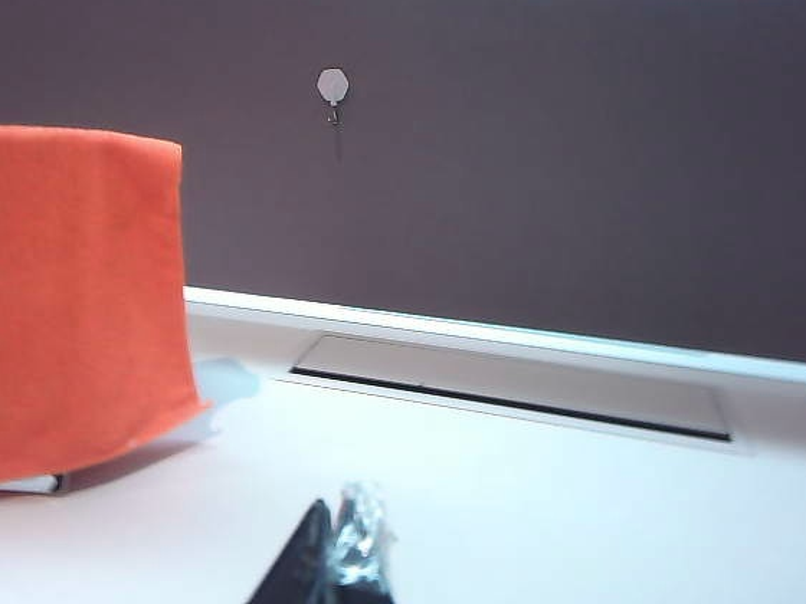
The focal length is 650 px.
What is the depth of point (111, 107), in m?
0.699
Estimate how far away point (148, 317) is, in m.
0.454
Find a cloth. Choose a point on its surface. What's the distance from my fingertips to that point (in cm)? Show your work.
Where the fingertips would meet: at (337, 511), depth ≈ 9.6 cm
Cloth: at (52, 304), depth ≈ 41.9 cm
Forward = object depth - fingertip depth = 41.9 - 9.6 = 32.3 cm
Right of the fingertips ≈ -21.1 cm
Down from the fingertips ≈ -0.7 cm
Total distance = sqrt(forward^2 + right^2 + down^2) = sqrt(32.3^2 + (-21.1)^2 + (-0.7)^2) = 38.6 cm
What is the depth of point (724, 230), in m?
0.585
